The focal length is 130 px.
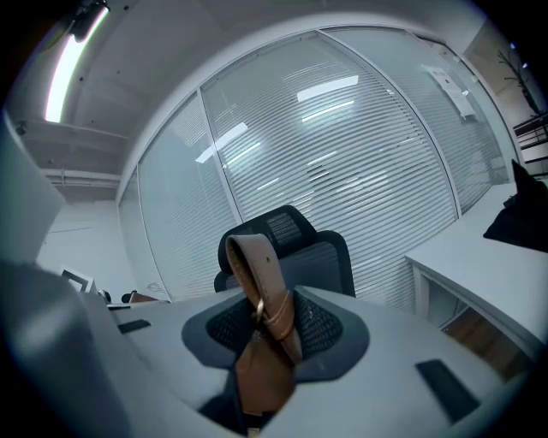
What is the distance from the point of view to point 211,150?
677 millimetres

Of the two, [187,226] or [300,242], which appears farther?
[187,226]

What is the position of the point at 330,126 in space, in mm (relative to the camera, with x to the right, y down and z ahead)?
(254, -428, 494)

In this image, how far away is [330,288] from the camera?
1.319 ft

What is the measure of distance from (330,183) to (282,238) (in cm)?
30.7

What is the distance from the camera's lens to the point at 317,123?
0.510 metres

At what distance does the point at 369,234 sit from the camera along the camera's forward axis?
474mm

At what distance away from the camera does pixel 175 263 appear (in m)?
0.816

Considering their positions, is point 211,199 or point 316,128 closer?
point 316,128

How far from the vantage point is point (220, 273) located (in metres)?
0.488

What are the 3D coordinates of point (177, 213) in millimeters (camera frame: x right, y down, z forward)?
(-688, -38, 780)

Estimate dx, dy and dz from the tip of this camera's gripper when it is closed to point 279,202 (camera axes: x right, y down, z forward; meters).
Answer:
(0.024, -0.128, 0.471)

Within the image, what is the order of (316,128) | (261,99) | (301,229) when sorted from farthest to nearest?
1. (261,99)
2. (316,128)
3. (301,229)

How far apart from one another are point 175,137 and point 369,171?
1.349 metres

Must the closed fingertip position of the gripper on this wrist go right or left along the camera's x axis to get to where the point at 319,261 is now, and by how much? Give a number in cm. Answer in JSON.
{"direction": "right", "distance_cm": 16.4}

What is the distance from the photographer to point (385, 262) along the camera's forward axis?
0.453 m

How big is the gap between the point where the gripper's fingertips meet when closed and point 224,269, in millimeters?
395

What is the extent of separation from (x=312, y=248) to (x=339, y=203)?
22.5 centimetres

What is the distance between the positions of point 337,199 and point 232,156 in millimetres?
572

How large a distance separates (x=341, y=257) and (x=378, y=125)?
0.627 m

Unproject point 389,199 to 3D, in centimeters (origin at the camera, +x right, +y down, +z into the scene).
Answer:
(48.3, -8.1, 44.3)

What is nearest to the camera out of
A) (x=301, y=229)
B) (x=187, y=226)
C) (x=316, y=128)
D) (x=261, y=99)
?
(x=301, y=229)

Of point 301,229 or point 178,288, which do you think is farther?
point 178,288

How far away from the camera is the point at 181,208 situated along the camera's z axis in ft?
2.507

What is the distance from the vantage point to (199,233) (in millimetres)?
725

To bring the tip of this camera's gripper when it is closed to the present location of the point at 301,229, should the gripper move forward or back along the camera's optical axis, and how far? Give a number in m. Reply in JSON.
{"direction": "forward", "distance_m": 0.318}

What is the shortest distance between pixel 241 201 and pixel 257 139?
328 mm
